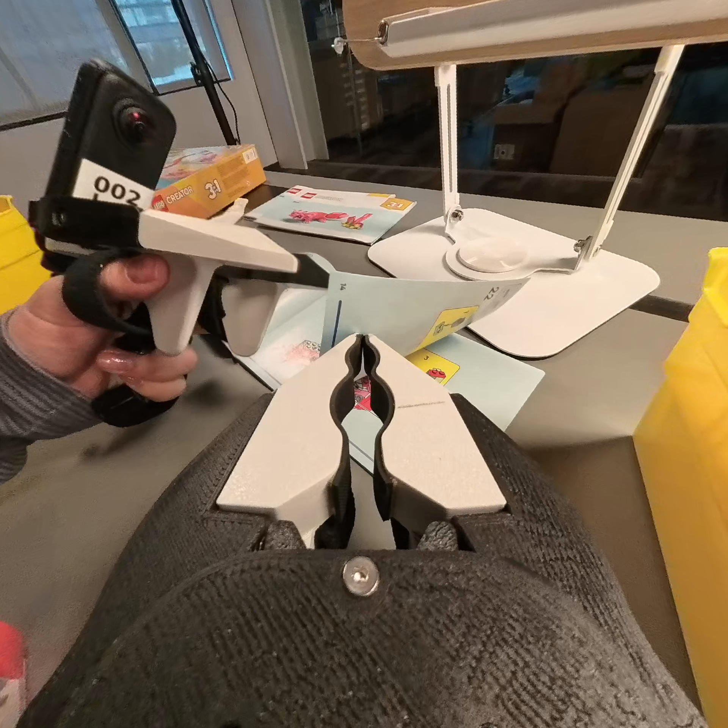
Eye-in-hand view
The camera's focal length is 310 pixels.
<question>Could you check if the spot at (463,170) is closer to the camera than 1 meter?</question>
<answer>no</answer>
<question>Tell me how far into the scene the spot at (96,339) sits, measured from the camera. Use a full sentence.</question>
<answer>The estimated depth of the spot at (96,339) from the camera is 0.17 meters.</answer>
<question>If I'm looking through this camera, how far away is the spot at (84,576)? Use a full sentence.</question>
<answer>In this image, the depth of the spot at (84,576) is roughly 0.16 meters.</answer>
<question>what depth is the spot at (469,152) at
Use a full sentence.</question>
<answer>The spot at (469,152) appears at a camera distance of 2.79 meters.</answer>
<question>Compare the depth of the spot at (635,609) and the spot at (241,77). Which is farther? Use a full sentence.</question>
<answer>Between the spot at (635,609) and the spot at (241,77), the greater distance from the camera belongs to the spot at (241,77).</answer>
